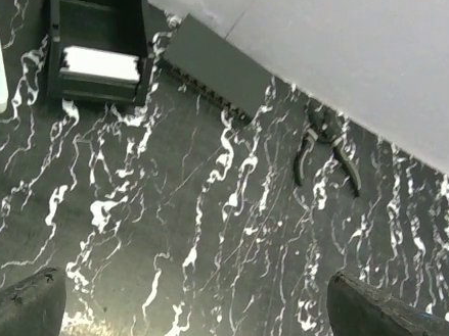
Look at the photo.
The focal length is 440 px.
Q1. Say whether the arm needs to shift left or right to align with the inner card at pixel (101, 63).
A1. left

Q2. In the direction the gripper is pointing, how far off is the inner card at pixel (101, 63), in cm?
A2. 40.4

